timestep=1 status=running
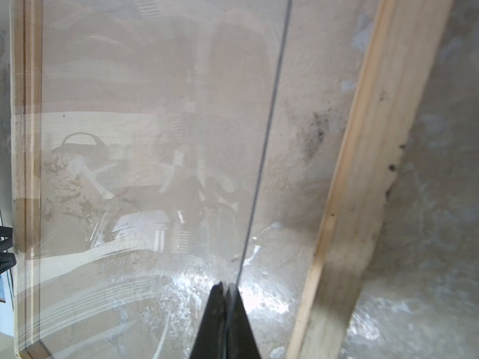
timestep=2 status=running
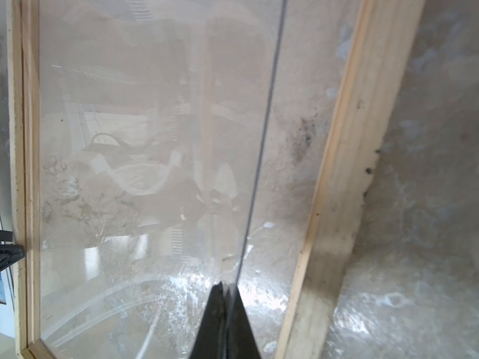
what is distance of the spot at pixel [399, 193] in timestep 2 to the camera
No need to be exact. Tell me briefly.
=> Close to 101 mm.
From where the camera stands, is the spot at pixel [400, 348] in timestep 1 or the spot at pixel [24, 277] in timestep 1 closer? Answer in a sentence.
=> It's the spot at pixel [400, 348] in timestep 1.
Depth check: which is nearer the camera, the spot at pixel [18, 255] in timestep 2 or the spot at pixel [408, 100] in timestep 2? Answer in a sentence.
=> The spot at pixel [408, 100] in timestep 2 is closer.
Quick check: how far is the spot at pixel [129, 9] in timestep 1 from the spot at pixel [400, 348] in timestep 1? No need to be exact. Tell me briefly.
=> Close to 245 mm.
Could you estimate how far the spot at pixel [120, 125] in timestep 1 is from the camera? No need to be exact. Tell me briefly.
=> Approximately 171 mm.
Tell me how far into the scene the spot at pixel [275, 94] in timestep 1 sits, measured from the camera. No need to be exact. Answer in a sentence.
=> Its depth is about 116 mm.
